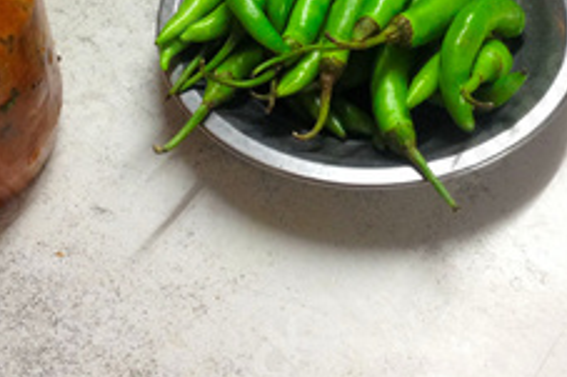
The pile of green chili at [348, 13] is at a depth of 61.4 centimeters.
